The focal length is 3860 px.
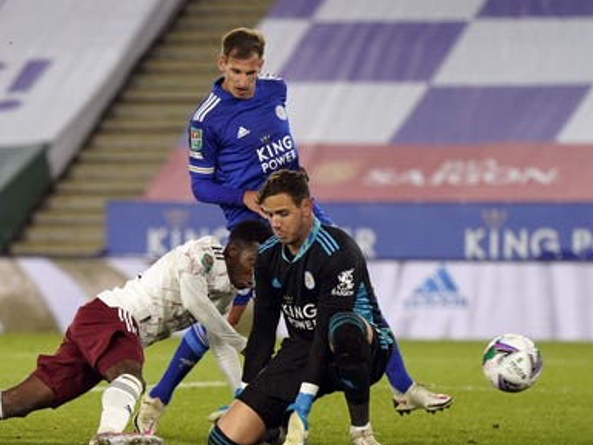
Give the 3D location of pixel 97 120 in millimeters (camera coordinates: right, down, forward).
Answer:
(-2497, -1278, 48457)

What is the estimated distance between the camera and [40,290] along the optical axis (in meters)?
38.3

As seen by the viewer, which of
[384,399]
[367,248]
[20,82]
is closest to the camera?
[384,399]

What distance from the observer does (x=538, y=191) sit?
42125mm

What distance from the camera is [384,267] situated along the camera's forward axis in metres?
36.8

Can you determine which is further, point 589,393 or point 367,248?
point 367,248

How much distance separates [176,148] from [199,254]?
28.8m

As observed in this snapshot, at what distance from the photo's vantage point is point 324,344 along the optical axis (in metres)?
16.7

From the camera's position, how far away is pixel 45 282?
38.2 meters

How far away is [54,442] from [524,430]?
3.07 metres

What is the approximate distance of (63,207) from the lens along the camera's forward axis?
45.9 m

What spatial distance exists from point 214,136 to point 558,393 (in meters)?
6.37

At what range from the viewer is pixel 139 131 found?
48.3 m

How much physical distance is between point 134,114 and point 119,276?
37.4ft

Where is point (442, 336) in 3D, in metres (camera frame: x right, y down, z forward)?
(1.40, 1.09, 36.82)

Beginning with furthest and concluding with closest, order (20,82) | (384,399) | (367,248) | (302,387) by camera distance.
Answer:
(20,82)
(367,248)
(384,399)
(302,387)

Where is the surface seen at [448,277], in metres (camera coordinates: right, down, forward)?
(1.45, 0.53, 36.76)

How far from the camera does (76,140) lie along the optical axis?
155ft

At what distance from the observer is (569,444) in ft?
60.5

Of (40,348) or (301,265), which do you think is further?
(40,348)

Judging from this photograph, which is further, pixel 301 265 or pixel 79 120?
pixel 79 120

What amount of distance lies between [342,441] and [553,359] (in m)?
13.4

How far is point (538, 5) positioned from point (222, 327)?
2923 cm
